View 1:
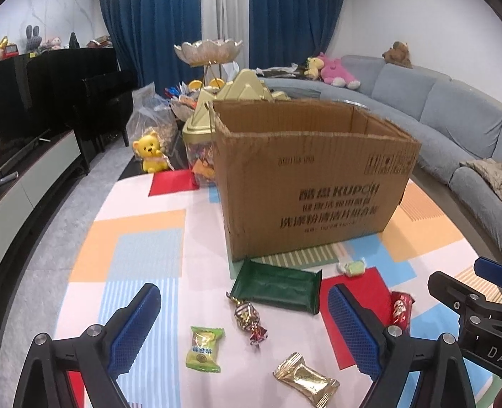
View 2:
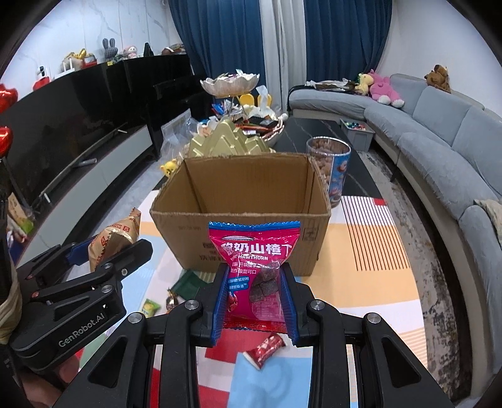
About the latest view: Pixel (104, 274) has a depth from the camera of 0.088 metres.
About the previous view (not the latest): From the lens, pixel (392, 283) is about 0.219 metres away.
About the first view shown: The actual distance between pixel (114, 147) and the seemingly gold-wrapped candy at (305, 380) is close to 2.261 metres.
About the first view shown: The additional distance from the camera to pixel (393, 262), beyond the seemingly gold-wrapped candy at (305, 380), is 0.111 metres.
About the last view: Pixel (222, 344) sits 0.240 metres from the camera.
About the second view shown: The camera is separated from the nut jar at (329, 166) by 0.356 metres.
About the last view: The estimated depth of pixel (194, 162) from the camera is 0.336 metres.
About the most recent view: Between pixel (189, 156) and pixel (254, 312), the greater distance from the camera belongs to pixel (189, 156).
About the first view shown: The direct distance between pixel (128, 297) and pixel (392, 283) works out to 0.319 metres.
